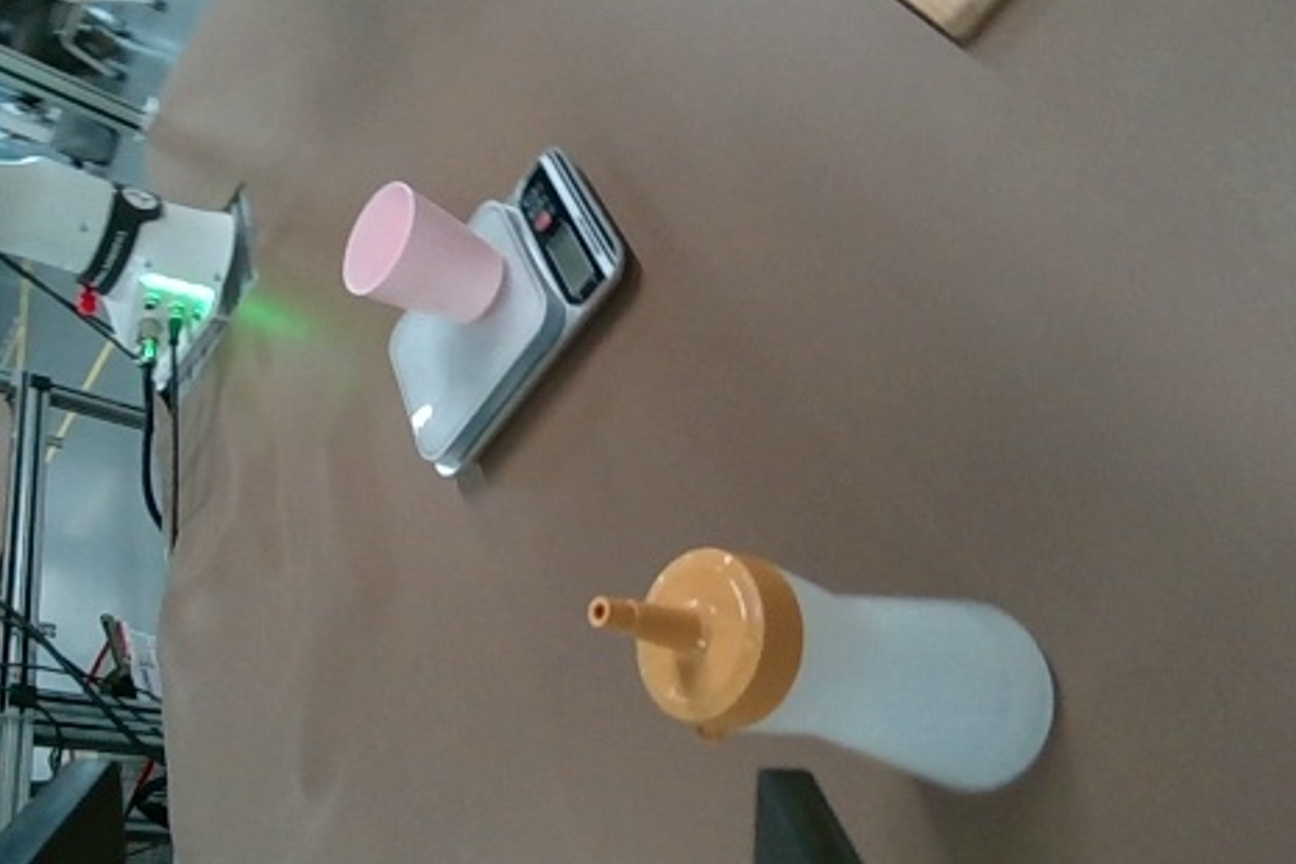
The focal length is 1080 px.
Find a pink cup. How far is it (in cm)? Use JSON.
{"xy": [416, 255], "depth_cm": 66.7}
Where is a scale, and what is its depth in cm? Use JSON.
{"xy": [466, 377], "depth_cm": 71.3}
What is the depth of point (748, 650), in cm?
31.0
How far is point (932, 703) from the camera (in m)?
0.356
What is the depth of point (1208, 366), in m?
0.385
